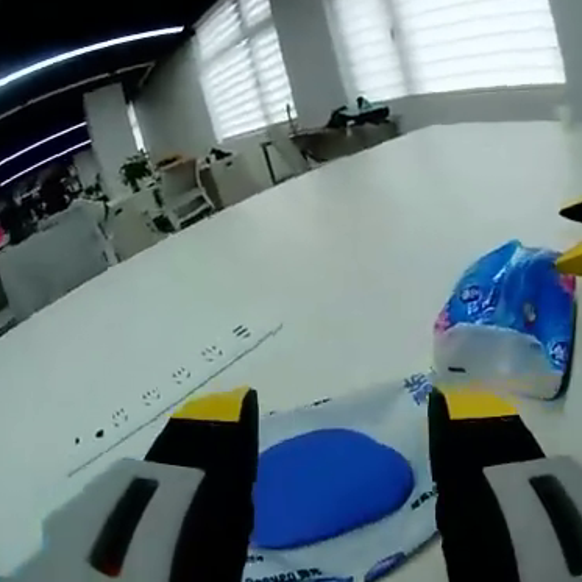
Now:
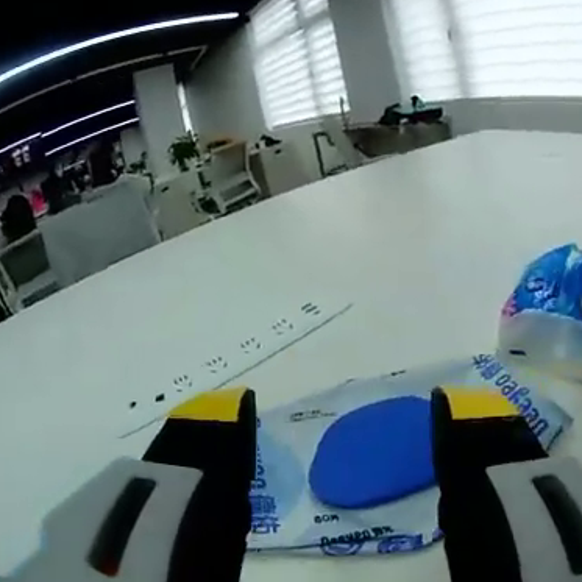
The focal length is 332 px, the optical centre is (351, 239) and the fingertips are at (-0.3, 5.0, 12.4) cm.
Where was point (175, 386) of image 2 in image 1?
[113, 420]
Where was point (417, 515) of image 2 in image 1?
[346, 557]
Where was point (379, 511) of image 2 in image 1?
[305, 552]
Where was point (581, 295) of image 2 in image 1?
[525, 301]
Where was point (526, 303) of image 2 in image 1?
[460, 316]
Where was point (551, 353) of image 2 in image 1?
[494, 369]
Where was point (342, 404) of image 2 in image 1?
[267, 437]
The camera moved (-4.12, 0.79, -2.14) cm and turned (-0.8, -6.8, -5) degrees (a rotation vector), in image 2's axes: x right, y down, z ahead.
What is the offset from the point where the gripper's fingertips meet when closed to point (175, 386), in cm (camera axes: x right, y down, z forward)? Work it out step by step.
Same point in image 1: (113, 420)
Lens distortion: too large to triangulate
Estimated depth ~ 27.9 cm
Right of the camera ~ -17.9 cm
Down from the camera ~ 14.9 cm
Offset = (right, down, depth) - fingertips = (-17.9, 14.9, 27.9) - (-0.3, 5.0, 12.4) = (-17.6, 9.9, 15.5) cm
Between the fingers? no
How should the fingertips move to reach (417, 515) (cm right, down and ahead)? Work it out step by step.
Same point in image 1: (346, 557)
Lens distortion: too large to triangulate
Estimated depth ~ 13.9 cm
Right of the camera ~ 3.8 cm
Down from the camera ~ 15.9 cm
Offset = (right, down, depth) - fingertips = (3.8, 15.9, 13.9) - (-0.3, 5.0, 12.4) = (4.1, 10.9, 1.5) cm
Between the fingers? no
